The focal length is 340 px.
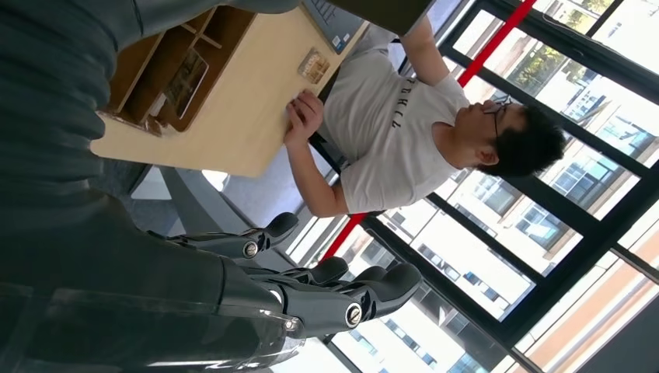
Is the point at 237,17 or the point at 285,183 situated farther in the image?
the point at 285,183

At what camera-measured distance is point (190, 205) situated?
151.9 centimetres

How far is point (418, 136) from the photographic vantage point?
939mm

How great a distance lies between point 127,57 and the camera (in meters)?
0.303

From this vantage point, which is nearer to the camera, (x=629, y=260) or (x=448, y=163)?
(x=448, y=163)

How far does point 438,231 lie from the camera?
3.767 meters

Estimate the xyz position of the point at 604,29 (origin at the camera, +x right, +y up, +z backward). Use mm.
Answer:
(2531, 1490, -3051)

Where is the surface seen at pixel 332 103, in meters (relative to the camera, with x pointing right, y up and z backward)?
(0.009, 0.262, -1.005)

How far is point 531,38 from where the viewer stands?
133.78 inches

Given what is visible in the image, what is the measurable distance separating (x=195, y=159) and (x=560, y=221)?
3635mm

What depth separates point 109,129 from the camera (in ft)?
1.455

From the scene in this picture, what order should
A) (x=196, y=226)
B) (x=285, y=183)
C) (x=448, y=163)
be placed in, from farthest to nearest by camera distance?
(x=285, y=183), (x=196, y=226), (x=448, y=163)

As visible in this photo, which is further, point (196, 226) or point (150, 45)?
point (196, 226)

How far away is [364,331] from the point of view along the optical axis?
395.0 cm

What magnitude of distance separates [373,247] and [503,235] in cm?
142.0

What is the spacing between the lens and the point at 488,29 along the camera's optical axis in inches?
129.39

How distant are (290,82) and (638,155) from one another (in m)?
3.670

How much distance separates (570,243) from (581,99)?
4.577ft

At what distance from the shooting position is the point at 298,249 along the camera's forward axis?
4.231m

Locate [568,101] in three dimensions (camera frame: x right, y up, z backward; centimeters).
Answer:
(233.5, 87.4, -323.2)

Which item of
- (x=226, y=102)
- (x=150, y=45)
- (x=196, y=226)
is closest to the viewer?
(x=150, y=45)

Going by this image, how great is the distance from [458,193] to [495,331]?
1456 millimetres

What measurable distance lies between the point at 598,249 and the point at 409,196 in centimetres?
304.9
